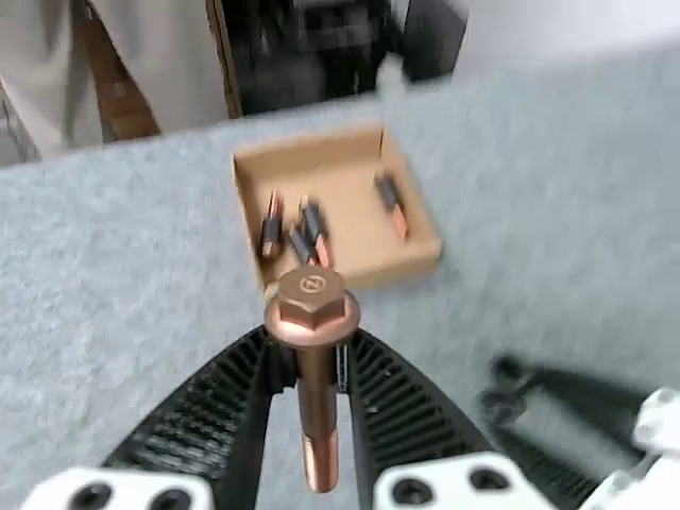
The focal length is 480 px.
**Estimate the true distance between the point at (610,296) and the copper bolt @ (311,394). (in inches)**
15.4 in

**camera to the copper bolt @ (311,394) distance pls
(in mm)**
130 mm

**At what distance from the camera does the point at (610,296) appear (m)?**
0.428 m

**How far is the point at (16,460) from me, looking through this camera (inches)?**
14.6 in

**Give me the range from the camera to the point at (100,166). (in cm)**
55.0 cm

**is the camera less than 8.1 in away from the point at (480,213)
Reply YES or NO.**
NO

